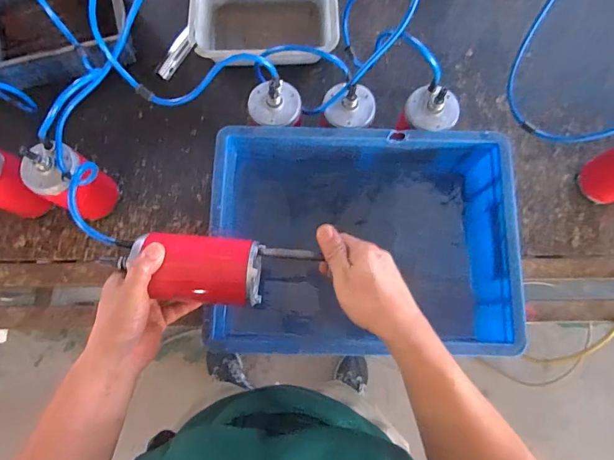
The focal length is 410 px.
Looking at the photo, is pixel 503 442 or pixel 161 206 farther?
pixel 161 206

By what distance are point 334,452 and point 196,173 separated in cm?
50.6

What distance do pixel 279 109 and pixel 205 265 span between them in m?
0.245

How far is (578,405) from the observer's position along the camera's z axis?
4.359 ft

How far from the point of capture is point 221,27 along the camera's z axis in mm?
752

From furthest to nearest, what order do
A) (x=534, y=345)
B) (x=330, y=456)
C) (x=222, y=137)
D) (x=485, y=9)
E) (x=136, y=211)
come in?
1. (x=534, y=345)
2. (x=485, y=9)
3. (x=136, y=211)
4. (x=222, y=137)
5. (x=330, y=456)

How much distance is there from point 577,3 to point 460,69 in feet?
0.810

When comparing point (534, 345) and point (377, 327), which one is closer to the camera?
point (377, 327)

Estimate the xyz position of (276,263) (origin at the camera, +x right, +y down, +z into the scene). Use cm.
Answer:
(-4.9, 5.5, 67.2)

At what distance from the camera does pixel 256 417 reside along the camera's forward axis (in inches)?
17.68

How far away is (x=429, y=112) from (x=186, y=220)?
0.412 meters

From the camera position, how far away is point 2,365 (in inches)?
53.32

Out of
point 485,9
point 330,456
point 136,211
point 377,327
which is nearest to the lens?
point 330,456

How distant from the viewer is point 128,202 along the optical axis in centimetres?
68.5

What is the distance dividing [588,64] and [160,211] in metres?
0.793

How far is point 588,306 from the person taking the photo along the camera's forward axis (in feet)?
2.152

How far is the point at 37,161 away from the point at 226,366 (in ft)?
3.079

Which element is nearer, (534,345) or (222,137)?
(222,137)

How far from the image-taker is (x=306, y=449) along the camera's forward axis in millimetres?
339

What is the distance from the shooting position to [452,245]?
663mm

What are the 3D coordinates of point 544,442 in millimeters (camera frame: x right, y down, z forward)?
(782, 698, 1349)

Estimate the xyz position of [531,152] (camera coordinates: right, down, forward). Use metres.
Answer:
(0.387, -0.133, 0.706)

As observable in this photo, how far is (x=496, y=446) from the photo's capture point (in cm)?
35.1
